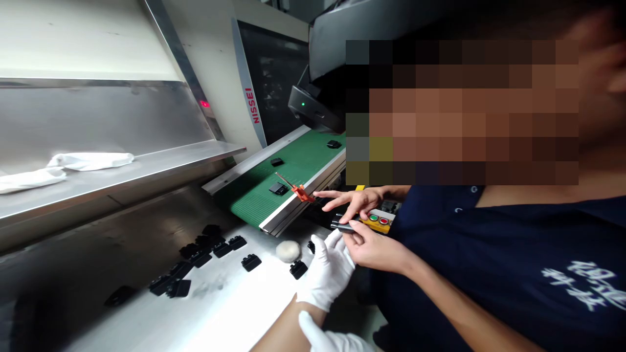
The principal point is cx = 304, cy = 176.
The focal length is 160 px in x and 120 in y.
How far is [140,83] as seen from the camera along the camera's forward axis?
0.415 m

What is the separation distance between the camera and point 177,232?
2.107 ft

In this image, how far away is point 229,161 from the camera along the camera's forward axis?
0.693 metres

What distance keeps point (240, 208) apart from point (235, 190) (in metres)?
0.133

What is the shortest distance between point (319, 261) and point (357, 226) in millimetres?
108

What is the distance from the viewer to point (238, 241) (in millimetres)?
576

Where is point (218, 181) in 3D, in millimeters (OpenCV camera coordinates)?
(-368, 27, 669)

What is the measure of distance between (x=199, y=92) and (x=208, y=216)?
66.1 centimetres

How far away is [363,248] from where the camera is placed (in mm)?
243

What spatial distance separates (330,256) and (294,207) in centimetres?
24.1

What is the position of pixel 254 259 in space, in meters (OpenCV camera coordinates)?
(-0.159, 0.354, 0.500)

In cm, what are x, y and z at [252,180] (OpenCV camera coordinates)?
(-21.9, 2.1, 66.3)

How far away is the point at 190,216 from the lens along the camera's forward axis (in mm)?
728

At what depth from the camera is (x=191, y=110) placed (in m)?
0.518

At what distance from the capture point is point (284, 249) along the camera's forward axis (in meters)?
0.516

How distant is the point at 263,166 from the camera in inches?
28.28
